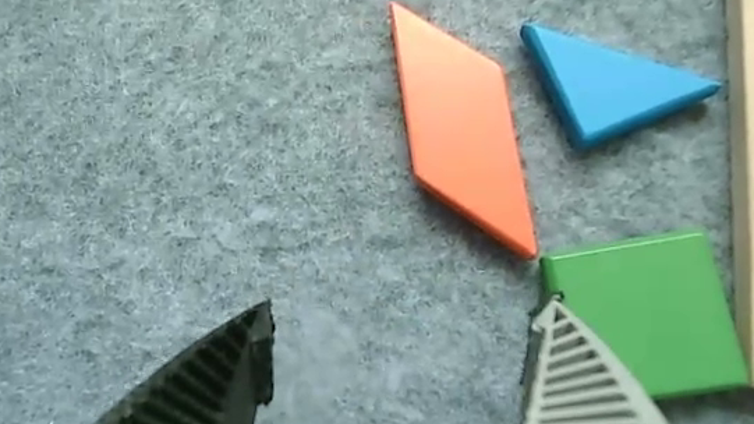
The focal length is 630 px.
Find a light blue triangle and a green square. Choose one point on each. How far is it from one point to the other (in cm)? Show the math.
Light blue triangle: at (606, 91), depth ≈ 14.9 cm
Green square: at (647, 293), depth ≈ 13.7 cm
Gap in the image plane ≈ 4.7 cm
Depth gap = 14.9 − 13.7 = 1.2 cm
Distance = √(gap in the image plane² + depth gap²) = √(4.7² + 1.2²) = 4.9 cm
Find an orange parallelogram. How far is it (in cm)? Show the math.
Position in the image: (455, 95)
Edges: (408, 141), (512, 121)
Apparent span = √((512 − 408)² + (141 − 121)²) = 106 px
Physical span ≈ 2.5 cm
Depth = focal length × physical span / apparent span = 630 × 2.5 / 106 = 14.9 cm
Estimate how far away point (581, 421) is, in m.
0.09
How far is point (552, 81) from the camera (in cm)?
15.3
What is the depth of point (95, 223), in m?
0.18
